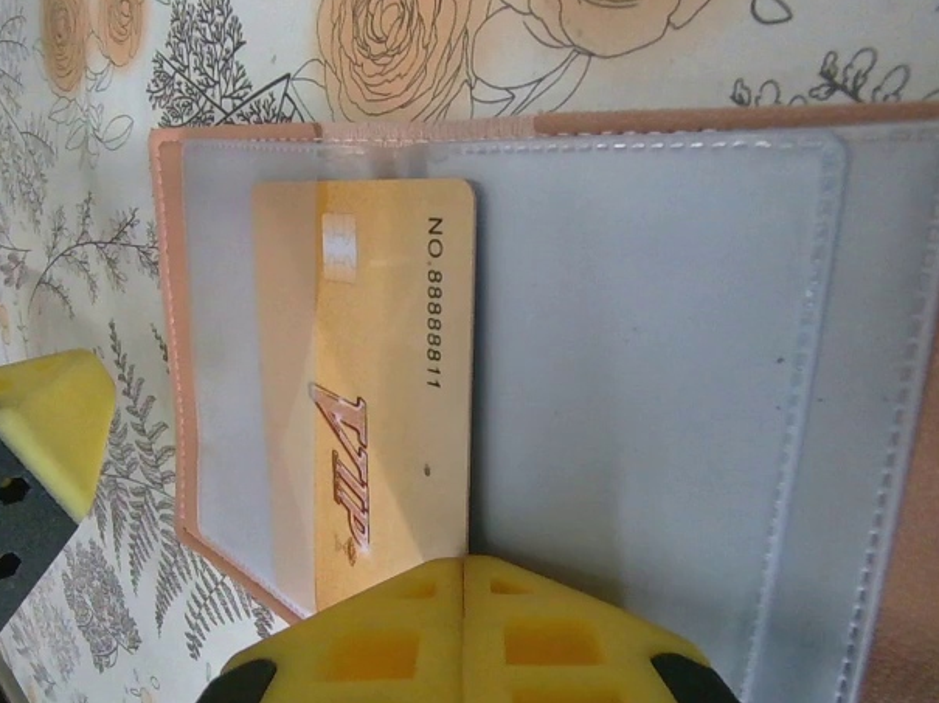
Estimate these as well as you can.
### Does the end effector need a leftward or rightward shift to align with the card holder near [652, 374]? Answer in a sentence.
From the hand's current position, the card holder near [652, 374] is to the right.

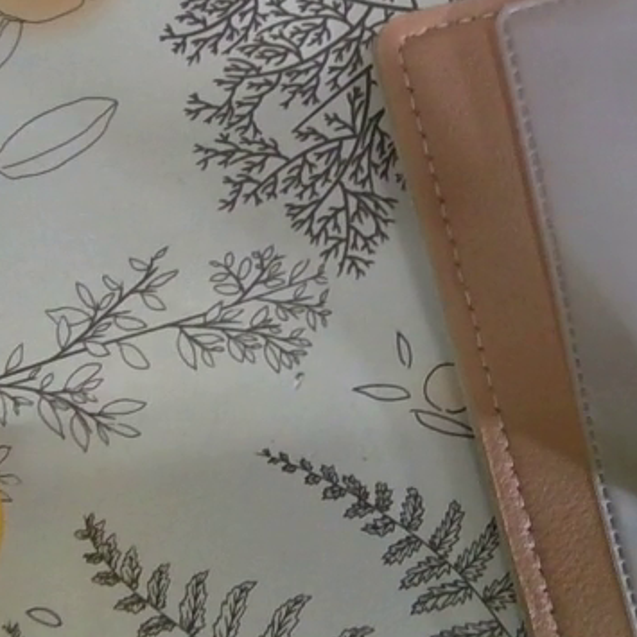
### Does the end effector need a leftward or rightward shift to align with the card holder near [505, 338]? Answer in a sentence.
From the hand's current position, the card holder near [505, 338] is to the right.

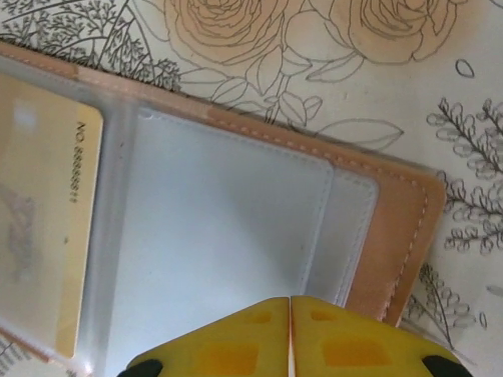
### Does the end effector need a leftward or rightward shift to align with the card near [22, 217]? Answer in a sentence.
From the hand's current position, the card near [22, 217] is to the left.

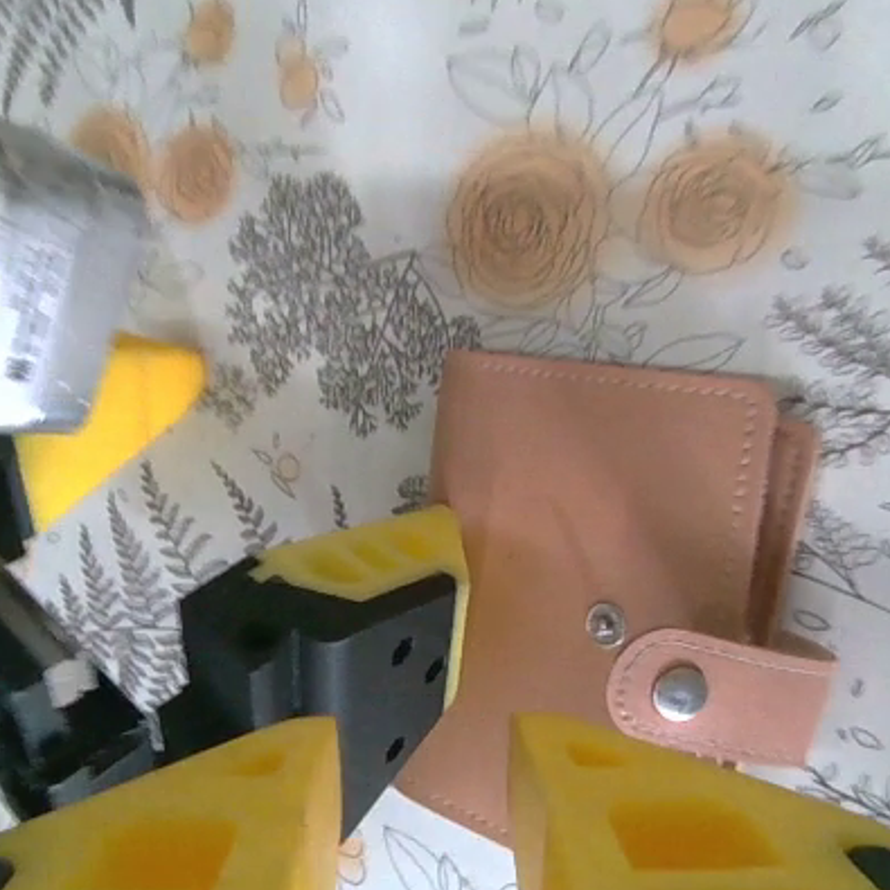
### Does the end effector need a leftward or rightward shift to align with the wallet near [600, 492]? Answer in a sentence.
From the hand's current position, the wallet near [600, 492] is to the right.

